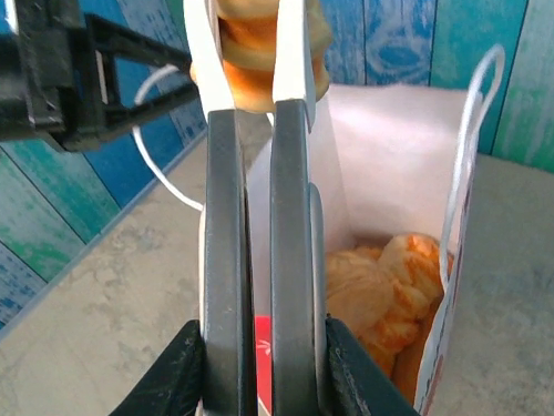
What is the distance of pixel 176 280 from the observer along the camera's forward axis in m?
0.564

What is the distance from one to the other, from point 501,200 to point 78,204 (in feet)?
1.945

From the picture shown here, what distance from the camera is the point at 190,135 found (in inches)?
31.40

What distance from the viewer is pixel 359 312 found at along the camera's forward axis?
13.52 inches

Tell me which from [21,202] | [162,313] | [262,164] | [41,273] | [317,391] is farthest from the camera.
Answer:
[41,273]

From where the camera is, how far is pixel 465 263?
501 mm

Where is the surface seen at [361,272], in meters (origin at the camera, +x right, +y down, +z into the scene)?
(0.066, 0.050, 0.346)

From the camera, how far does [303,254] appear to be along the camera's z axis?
3.23 inches

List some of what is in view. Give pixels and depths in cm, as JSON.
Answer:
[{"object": "open bag", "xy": [402, 141], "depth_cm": 33.1}]

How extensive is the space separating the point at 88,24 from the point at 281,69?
0.164 m

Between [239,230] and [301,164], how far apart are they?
18 millimetres

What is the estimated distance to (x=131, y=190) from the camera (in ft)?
2.394

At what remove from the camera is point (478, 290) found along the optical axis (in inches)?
18.86

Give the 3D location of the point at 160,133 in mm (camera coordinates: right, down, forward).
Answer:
(-202, -128, 739)

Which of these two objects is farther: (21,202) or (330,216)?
(21,202)

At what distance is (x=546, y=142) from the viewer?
0.550m

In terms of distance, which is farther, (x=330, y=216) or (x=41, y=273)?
(x=41, y=273)

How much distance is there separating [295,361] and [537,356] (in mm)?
444
